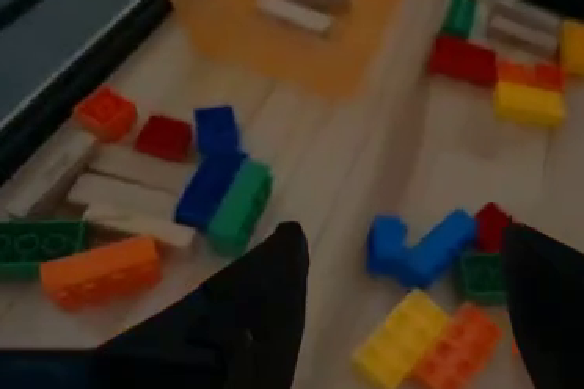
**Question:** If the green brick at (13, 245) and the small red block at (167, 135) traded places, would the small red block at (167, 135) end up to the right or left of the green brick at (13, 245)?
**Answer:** left

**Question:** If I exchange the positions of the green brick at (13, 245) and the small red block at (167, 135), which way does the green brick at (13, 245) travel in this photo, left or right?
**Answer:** right

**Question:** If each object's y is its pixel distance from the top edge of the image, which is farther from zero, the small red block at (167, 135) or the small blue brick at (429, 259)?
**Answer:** the small blue brick

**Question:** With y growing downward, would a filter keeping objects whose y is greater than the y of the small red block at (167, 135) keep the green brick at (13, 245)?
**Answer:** yes

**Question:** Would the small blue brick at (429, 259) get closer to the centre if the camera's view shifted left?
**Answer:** no

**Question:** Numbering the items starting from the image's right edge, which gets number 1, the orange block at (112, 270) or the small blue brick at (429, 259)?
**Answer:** the small blue brick

